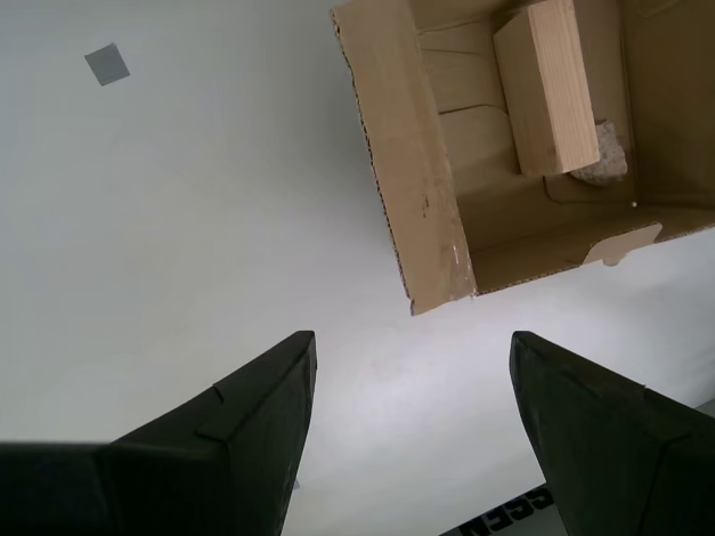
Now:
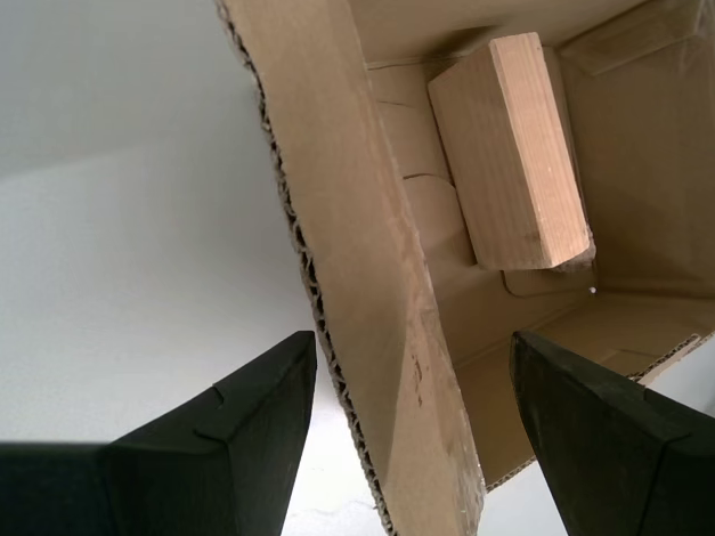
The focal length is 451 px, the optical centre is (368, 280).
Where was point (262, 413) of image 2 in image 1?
on the gripper
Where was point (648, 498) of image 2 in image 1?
on the gripper
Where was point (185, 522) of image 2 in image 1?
on the gripper
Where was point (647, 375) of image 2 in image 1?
[617, 249]
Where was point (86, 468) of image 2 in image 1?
on the gripper
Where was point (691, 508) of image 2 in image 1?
on the gripper
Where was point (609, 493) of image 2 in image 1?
on the gripper
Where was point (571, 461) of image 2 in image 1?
on the gripper
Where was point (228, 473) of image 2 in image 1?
on the gripper
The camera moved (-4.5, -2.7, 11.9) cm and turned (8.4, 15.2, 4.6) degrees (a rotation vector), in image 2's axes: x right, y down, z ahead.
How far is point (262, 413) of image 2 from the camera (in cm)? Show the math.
Match in image 1: it moves with the camera, so can't triangulate
Depth by eye ≈ 6.9 cm
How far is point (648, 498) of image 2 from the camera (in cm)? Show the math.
Match in image 1: it moves with the camera, so can't triangulate
Depth by eye ≈ 6.1 cm
